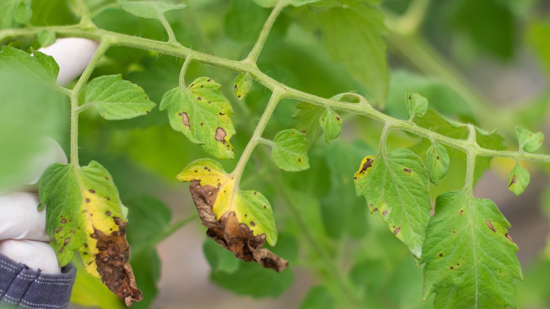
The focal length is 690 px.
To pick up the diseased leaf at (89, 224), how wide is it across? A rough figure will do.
4 cm
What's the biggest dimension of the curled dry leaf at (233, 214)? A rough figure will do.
7 cm
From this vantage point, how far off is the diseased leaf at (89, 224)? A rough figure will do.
33 cm
